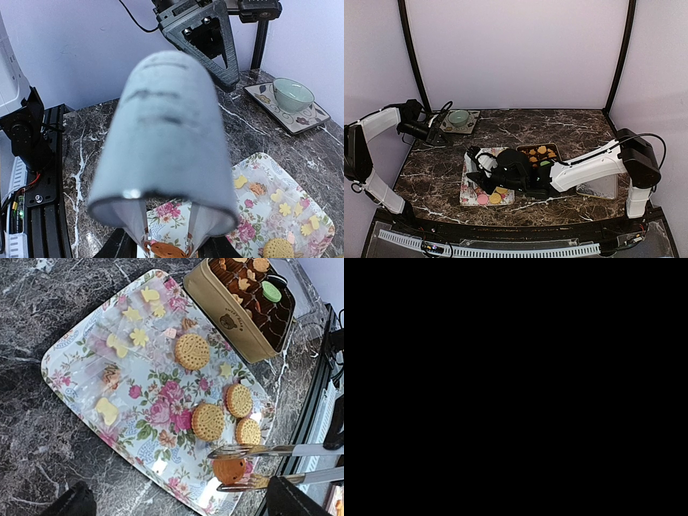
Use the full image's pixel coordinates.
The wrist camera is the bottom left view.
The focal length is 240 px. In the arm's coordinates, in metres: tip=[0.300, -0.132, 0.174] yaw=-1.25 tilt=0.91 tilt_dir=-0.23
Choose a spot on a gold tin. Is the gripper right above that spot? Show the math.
Gold tin: pixel (239, 314)
Going straight down, the gripper lands at: (91, 463)
Offset right in the image ≈ 0.176 m
Offset up in the image ≈ 0.192 m
Image right, in the arm's axes = (cos(yaw), sin(yaw)) = (cos(-1.25), sin(-1.25)) = (0.315, -0.949)
Image up, in the arm's axes = (-sin(yaw), cos(yaw)) = (0.949, 0.315)
Move = offset right × image right + offset up × image up = 0.176 × (0.315, -0.949) + 0.192 × (0.949, 0.315) = (0.238, -0.107) m
Goal = tip + move = (0.300, -0.132) + (0.238, -0.107) = (0.538, -0.239) m
Length of the move = √(0.238² + (-0.107)²) = 0.261 m
Lined up (within 0.02 m)? 0.261 ≥ 0.02, so no
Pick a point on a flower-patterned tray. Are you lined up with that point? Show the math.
Flower-patterned tray: pixel (84, 364)
Going straight down, the gripper lands at: (91, 463)
Offset right in the image ≈ -0.015 m
Offset up in the image ≈ 0.099 m
Image right, in the arm's axes = (cos(yaw), sin(yaw)) = (cos(-1.25), sin(-1.25)) = (0.315, -0.949)
Image up, in the arm's axes = (-sin(yaw), cos(yaw)) = (0.949, 0.315)
Move = offset right × image right + offset up × image up = -0.015 × (0.315, -0.949) + 0.099 × (0.949, 0.315) = (0.089, 0.045) m
Goal = tip + move = (0.300, -0.132) + (0.089, 0.045) = (0.389, -0.087) m
Length of the move = √(0.089² + 0.045²) = 0.100 m
Lined up (within 0.02 m)? 0.100 ≥ 0.02, so no
